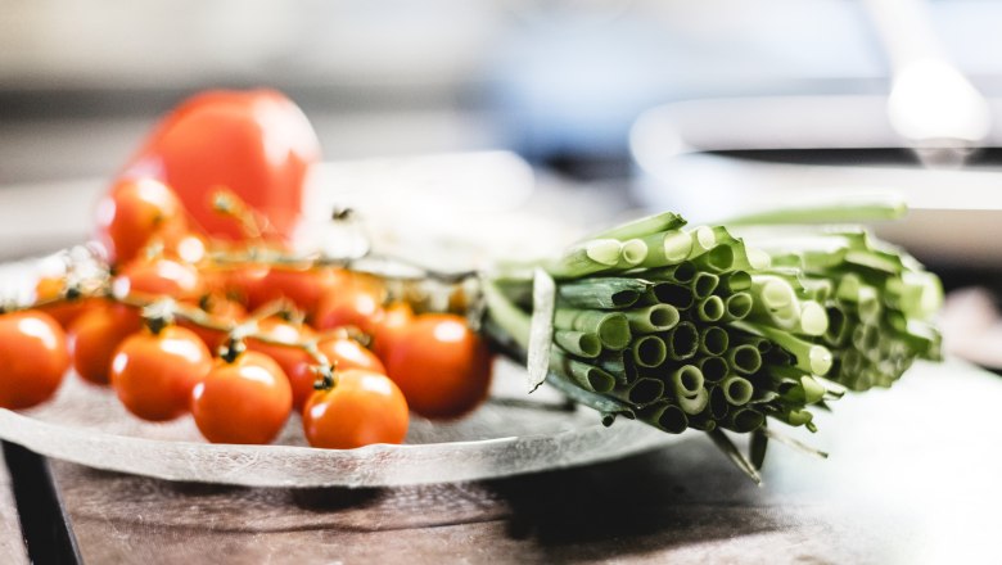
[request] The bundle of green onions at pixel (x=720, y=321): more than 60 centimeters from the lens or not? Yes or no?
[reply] No
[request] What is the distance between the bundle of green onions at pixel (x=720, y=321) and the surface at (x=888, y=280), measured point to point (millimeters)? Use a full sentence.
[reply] The distance of the bundle of green onions at pixel (x=720, y=321) from the surface at (x=888, y=280) is about 74 millimeters.
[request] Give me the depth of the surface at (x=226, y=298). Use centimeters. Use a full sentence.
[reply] Relative to the camera, the surface at (x=226, y=298) sits at a depth of 52.4 centimeters.
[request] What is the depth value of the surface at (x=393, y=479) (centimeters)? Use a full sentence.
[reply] In camera coordinates, the surface at (x=393, y=479) has a depth of 43.4 centimeters.
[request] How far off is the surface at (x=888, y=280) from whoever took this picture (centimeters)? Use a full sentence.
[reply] Seen from the camera, the surface at (x=888, y=280) lies at a depth of 47.0 centimeters.
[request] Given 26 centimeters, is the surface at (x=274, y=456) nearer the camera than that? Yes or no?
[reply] No
